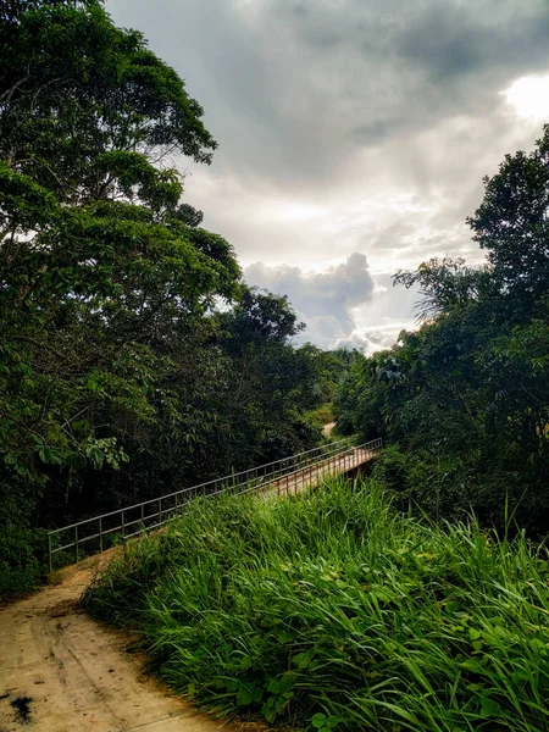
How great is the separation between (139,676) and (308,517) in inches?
85.1

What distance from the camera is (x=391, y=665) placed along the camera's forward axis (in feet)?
8.45

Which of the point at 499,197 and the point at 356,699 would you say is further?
the point at 499,197

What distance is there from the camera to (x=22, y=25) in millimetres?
5270

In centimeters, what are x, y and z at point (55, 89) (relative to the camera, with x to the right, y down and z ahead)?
(-325, -410, 679)

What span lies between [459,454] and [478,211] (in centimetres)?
484

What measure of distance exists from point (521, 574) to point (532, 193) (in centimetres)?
735

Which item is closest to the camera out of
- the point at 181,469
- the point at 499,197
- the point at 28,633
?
the point at 28,633

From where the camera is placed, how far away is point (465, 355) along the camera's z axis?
8656mm

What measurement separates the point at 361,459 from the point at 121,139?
45.5 feet

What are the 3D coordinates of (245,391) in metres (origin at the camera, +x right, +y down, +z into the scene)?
(-0.95, 0.83, 15.12)

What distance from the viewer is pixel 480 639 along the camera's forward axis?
2471mm

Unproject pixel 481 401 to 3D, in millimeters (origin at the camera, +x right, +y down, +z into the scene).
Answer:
(3969, 691, 8781)

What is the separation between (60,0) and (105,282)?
404 centimetres

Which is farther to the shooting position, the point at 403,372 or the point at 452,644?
the point at 403,372

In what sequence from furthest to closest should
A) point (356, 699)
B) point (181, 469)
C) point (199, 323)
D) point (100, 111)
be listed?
point (181, 469) > point (199, 323) > point (100, 111) > point (356, 699)

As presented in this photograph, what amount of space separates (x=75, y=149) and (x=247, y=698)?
7113 millimetres

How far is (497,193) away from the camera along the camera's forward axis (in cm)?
839

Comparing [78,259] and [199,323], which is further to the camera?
[199,323]

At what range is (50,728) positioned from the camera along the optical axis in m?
2.86

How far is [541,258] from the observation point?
25.5 feet

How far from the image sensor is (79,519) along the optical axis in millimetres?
11680

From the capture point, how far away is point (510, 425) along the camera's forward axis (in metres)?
8.87
